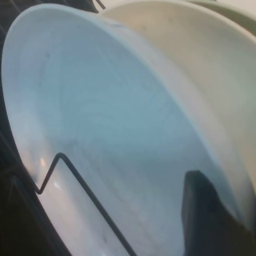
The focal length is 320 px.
**Where along the depth axis is point (x=1, y=185), counting from the camera? No need to be exact. Write numbers in words.**
twenty-five centimetres

**Let me know the depth of point (x=214, y=229). No need to be exact. Write numbers in words.**
eight centimetres

**Give me the depth of point (x=2, y=25). No need to be exact. Write numbers in words.**
thirty-four centimetres

**Point (x=195, y=199) and point (x=20, y=179): which of them is farther from the lens?**
point (x=20, y=179)

**Depth to point (x=201, y=214), please. No need to be exact. Write numbers in words.**
eight centimetres

**how far is it point (x=2, y=25) to point (x=214, y=229)
No need to be exact. Write numbers in words.**
thirty-three centimetres

